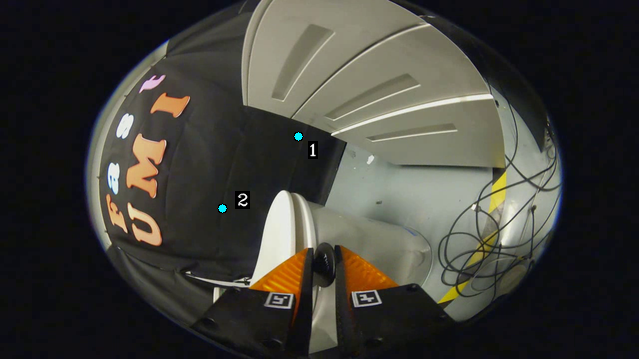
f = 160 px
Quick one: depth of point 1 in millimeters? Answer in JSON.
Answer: {"value_mm": 1095}
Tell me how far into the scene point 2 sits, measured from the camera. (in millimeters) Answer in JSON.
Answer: {"value_mm": 976}
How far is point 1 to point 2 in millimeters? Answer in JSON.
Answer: {"value_mm": 790}
